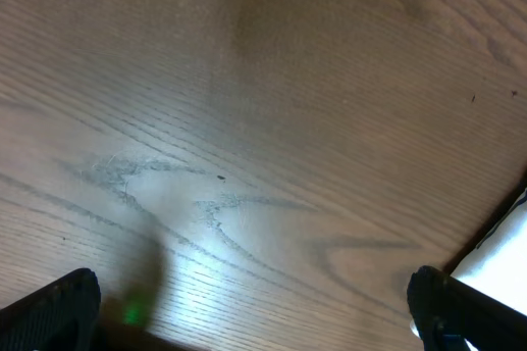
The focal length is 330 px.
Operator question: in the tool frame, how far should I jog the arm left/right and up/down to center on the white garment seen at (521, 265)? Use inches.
right 10.5 in and down 6.3 in
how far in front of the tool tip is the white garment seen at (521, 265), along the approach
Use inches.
7.1 in
